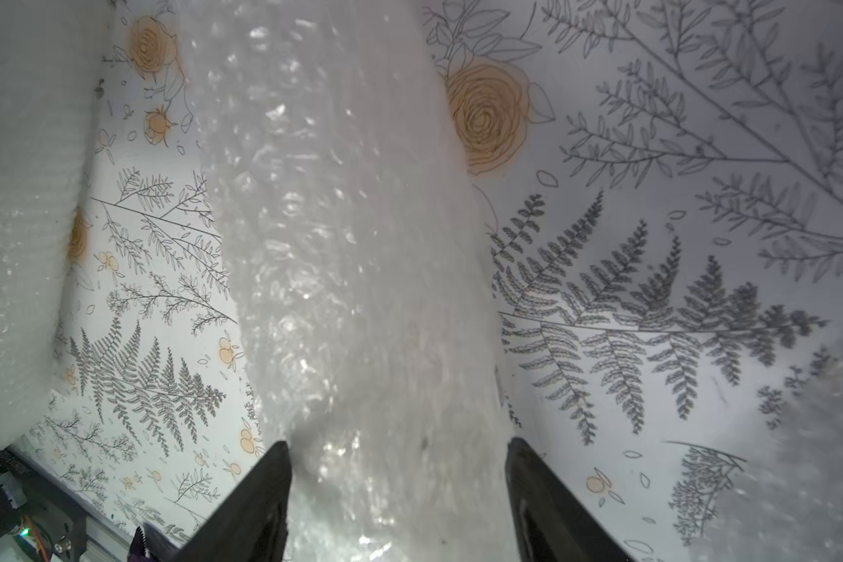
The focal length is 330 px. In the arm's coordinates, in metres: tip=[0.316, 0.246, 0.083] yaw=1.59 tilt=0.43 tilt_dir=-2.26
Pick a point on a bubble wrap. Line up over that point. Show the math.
Bubble wrap: pixel (14, 33)
Going straight down, the gripper lands at: (444, 356)
Error right in the picture ≈ -0.194 m
Error up in the picture ≈ 0.138 m
Picture right, in the arm's axes = (cos(yaw), sin(yaw)) = (cos(1.59), sin(1.59)) = (-0.019, 1.000)
Picture up, in the arm's axes = (-sin(yaw), cos(yaw)) = (-1.000, -0.019)
Move = error right × picture right + error up × picture up = -0.194 × (-0.019, 1.000) + 0.138 × (-1.000, -0.019) = (-0.134, -0.197) m
Target = tip + move = (0.316, 0.246) + (-0.134, -0.197) = (0.182, 0.049) m
Length of the move = √((-0.134)² + (-0.197)²) = 0.238 m
Lined up before the move (within 0.02 m)? 0.238 ≥ 0.02, so no
